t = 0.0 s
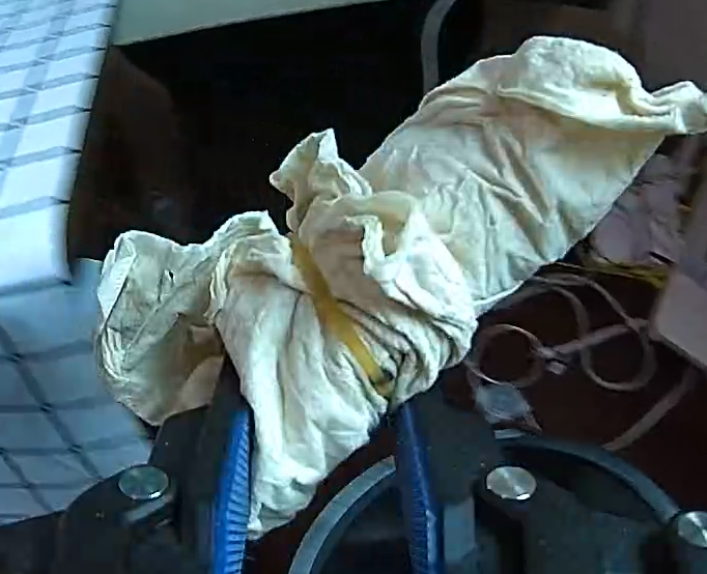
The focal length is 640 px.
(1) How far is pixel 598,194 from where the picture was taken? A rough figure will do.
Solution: 4 inches
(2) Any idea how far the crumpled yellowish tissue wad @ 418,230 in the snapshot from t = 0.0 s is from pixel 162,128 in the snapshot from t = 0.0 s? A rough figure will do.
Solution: 28 inches
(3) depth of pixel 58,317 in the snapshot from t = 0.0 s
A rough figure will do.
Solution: 9 inches
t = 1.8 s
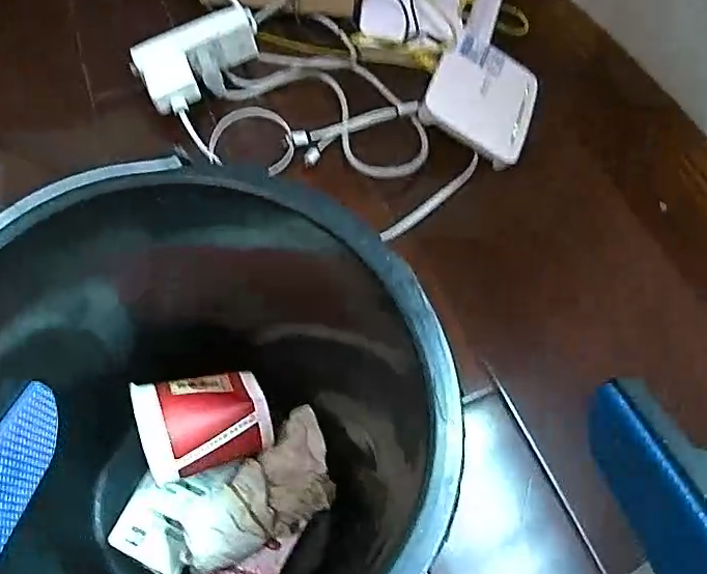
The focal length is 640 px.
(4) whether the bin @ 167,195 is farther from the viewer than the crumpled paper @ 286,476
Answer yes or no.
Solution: No
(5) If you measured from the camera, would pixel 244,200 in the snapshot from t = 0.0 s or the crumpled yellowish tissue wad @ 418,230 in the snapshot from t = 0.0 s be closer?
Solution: The crumpled yellowish tissue wad @ 418,230 in the snapshot from t = 0.0 s
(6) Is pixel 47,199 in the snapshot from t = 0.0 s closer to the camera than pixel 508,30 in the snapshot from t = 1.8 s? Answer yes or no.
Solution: Yes
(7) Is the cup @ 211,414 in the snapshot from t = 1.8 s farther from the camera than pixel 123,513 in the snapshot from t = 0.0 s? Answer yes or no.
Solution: Yes
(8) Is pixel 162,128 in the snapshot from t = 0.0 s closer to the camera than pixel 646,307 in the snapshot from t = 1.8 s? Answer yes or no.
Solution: No
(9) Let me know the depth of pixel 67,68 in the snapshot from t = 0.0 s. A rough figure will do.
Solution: 13 inches
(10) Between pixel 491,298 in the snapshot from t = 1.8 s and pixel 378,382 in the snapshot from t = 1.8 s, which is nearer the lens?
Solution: Pixel 378,382 in the snapshot from t = 1.8 s
